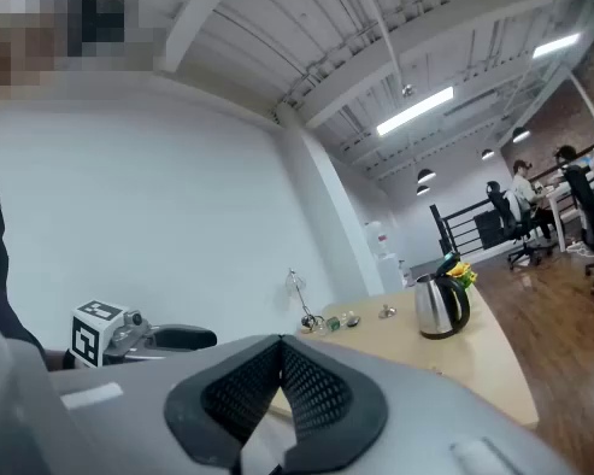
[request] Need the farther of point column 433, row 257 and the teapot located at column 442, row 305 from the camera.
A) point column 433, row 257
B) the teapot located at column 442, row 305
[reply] A)
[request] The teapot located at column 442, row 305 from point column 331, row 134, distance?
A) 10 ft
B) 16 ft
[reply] A)
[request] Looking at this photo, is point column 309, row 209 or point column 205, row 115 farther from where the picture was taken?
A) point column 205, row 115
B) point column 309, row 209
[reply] B)
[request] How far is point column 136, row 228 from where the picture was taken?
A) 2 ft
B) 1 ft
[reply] A)
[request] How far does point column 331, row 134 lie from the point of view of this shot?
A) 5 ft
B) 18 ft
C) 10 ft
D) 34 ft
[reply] C)
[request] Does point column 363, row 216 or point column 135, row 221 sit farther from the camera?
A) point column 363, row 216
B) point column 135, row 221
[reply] A)
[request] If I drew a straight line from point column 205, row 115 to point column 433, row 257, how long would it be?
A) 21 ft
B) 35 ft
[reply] A)
